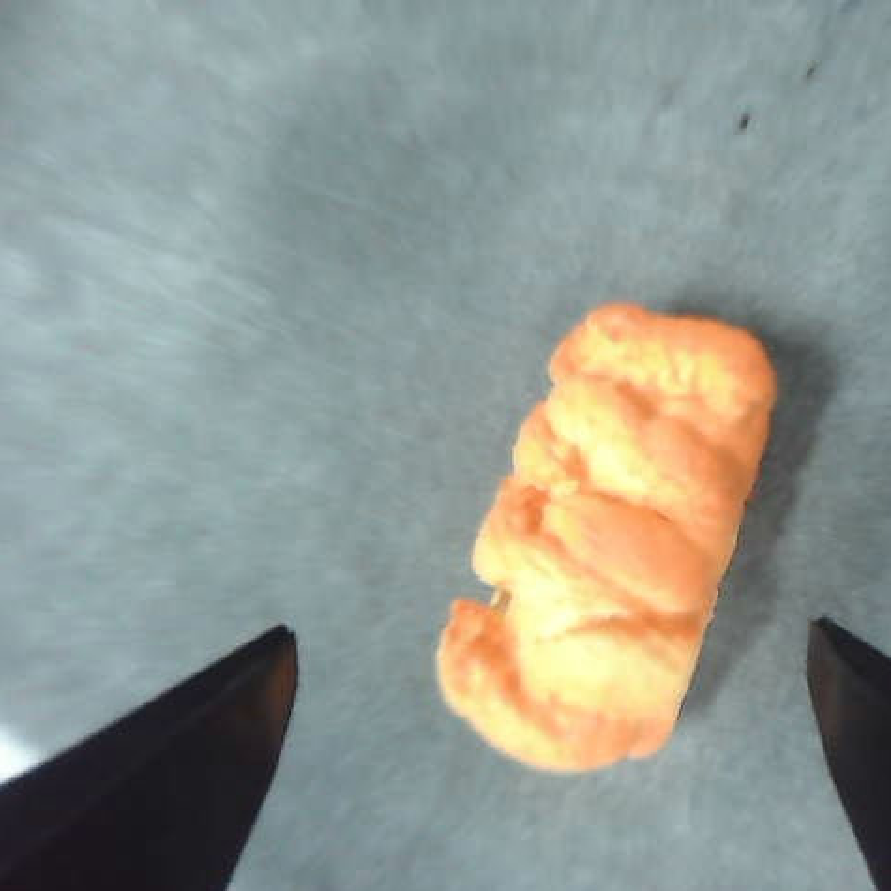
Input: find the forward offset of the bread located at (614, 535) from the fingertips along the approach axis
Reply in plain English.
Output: Moving straight along its axis, the tool tip reaches the level of the bread located at (614, 535) after 6.3 centimeters.
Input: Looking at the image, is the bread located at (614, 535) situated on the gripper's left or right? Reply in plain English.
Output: Relative to the gripper, the bread located at (614, 535) is on the right.
